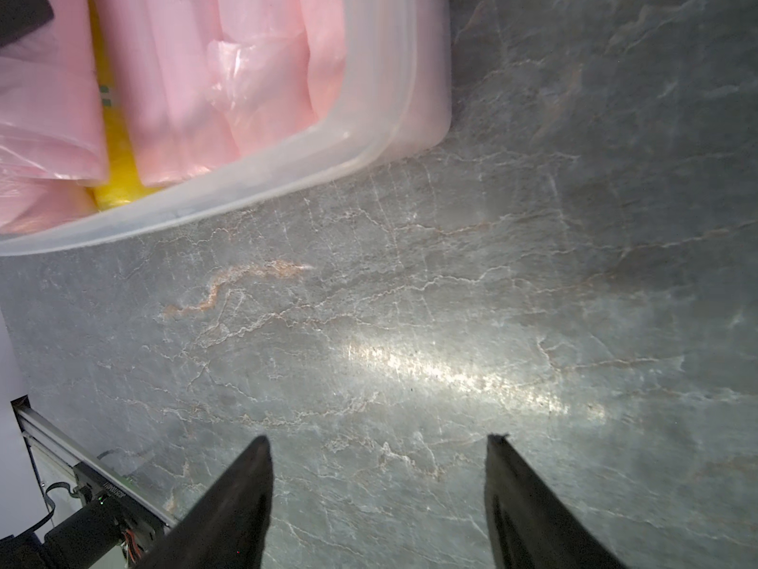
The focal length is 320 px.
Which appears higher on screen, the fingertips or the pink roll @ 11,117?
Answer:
the pink roll @ 11,117
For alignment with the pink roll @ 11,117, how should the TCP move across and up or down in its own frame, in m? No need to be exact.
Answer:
left by 0.15 m, up by 0.08 m
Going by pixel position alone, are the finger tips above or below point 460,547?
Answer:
above
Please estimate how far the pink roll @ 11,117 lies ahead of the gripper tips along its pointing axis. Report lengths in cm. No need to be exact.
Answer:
roughly 8 cm
